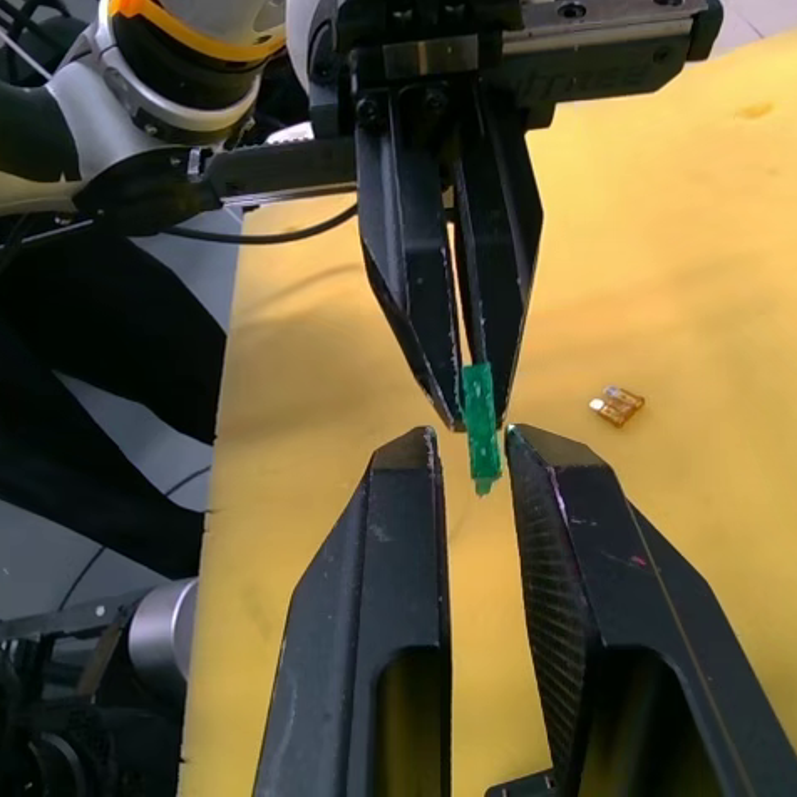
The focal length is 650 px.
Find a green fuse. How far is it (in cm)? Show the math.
Pixel: (478, 412)
Edge pixels: (474, 366), (488, 492)
Size in the image = √((488 − 474)² + (492 − 366)²) = 127 px
Actual size ≈ 2.0 cm
Depth = focal length × actual size ÷ size in the image = 650 × 2.0 ÷ 127 = 10.2 cm
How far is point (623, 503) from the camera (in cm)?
7.3
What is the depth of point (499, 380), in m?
0.108
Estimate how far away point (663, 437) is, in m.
0.281
